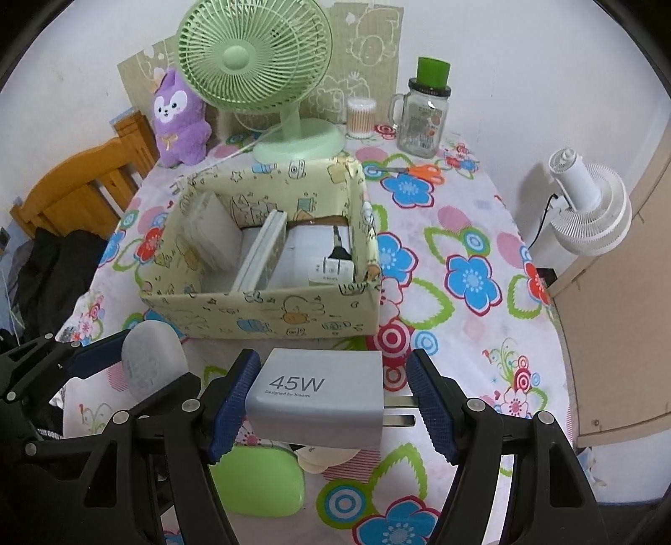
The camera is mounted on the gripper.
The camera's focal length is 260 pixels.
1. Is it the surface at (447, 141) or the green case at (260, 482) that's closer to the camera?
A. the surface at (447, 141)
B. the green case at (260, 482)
B
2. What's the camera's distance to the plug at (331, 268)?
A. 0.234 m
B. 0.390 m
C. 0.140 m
A
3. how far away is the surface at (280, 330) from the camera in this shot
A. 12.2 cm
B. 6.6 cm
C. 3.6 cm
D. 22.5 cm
D
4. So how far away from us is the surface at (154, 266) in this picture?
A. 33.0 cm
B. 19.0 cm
B
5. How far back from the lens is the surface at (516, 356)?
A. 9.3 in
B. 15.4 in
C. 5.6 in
A
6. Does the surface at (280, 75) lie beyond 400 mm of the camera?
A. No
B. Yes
A
